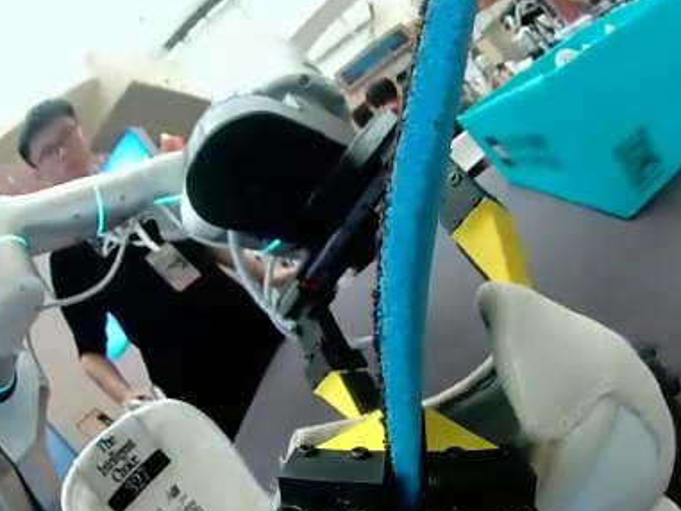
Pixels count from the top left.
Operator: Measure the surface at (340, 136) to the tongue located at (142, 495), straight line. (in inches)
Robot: I'd say 7.8 inches.
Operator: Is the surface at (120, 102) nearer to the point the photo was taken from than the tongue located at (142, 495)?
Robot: Nope.
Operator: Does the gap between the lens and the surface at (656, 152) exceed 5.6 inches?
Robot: Yep.
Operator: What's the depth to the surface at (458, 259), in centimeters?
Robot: 49.7 centimeters.
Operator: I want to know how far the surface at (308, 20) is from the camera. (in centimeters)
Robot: Roughly 619.7 centimeters from the viewpoint.
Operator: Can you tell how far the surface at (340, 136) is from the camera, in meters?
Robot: The camera is 0.194 meters from the surface at (340, 136).
